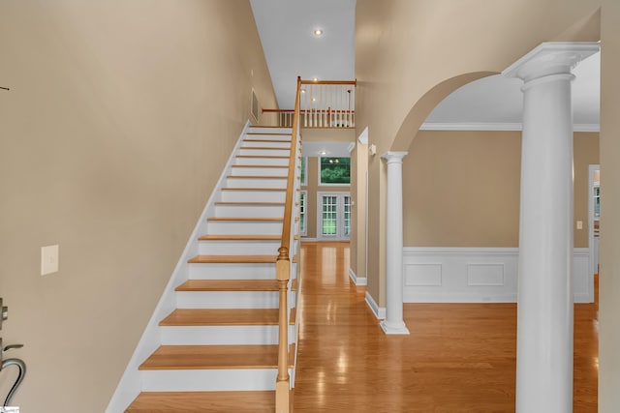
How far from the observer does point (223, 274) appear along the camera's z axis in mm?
2883

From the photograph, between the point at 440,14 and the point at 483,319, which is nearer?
the point at 440,14

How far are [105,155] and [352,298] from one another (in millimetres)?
3992

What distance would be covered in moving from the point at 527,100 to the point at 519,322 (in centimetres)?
111

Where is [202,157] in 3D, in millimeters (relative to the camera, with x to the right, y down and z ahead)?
(-1172, -541, 3404)

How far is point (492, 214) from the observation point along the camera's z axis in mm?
4750

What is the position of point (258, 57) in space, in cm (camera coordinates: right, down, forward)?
(-115, -330, 688)

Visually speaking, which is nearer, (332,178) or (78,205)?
(78,205)

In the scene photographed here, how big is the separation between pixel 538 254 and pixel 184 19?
3266mm

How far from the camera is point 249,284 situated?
106 inches

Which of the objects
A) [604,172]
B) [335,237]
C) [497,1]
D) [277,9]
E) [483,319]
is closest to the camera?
[604,172]

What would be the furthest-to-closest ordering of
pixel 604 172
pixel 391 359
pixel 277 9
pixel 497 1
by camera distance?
pixel 277 9, pixel 391 359, pixel 497 1, pixel 604 172

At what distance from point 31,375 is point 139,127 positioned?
149 cm

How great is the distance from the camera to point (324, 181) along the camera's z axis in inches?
519

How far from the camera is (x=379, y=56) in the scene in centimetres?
410

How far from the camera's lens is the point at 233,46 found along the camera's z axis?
4762 mm

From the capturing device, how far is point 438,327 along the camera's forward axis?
375 centimetres

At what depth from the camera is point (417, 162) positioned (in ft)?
15.7

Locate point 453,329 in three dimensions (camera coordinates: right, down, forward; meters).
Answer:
(1.71, 1.46, 3.69)

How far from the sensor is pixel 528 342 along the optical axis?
1479 mm

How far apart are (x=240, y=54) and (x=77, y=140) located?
4327mm

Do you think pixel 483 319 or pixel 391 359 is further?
pixel 483 319

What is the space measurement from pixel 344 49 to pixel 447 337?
6.68 metres
